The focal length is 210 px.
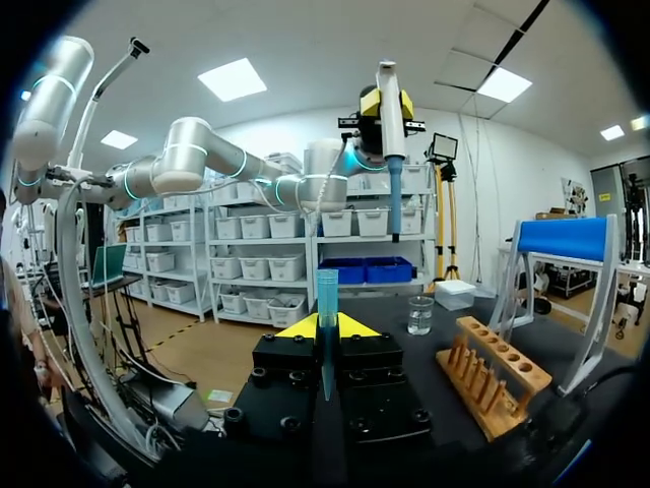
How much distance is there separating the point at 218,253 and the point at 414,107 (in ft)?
10.792

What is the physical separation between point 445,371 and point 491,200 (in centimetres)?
282.5

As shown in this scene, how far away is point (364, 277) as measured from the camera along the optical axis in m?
1.862

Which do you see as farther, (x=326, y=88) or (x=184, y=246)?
(x=184, y=246)

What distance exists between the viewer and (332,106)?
240.9 cm

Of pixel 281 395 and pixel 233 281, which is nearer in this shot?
pixel 281 395

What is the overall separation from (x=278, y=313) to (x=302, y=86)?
2411 millimetres

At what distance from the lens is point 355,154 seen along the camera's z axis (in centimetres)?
43.7

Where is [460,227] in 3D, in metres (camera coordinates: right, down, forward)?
(1.609, -0.124, 2.272)

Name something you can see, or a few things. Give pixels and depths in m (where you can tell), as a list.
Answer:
- glass beaker (419, 314)
- pipette (390, 111): 0.199 m
- rack (494, 372)
- slim blue test tube (327, 304): 0.105 m

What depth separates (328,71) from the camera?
67.57 inches

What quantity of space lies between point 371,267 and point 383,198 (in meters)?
0.788

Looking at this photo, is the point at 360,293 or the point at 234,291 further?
the point at 234,291

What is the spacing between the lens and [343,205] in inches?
20.19

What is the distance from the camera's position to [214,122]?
96.11 inches

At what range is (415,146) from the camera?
2.327 m

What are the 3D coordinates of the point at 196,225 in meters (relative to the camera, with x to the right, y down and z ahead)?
(-1.641, -0.151, 2.284)

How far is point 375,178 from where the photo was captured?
6.258ft
